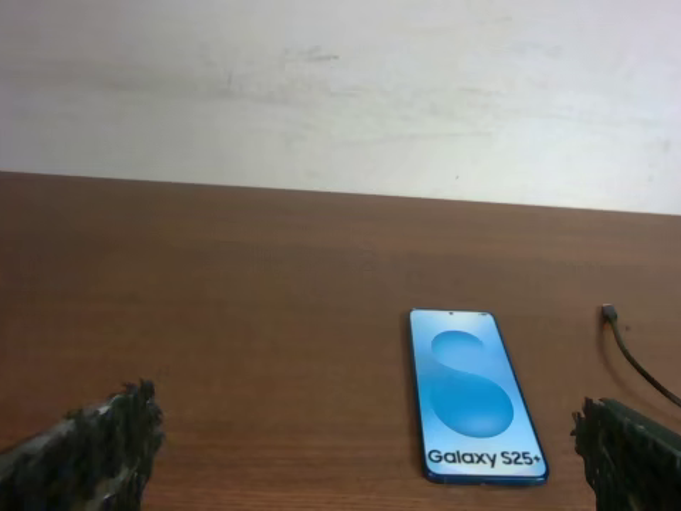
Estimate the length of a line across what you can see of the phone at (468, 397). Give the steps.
Physical span ≈ 7.5 cm
Endpoints: (418, 403), (520, 392)
Apparent span = √((520 − 418)² + (403 − 392)²) = 103 px
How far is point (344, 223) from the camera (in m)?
0.55
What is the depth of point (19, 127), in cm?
57.6
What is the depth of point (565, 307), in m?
0.44
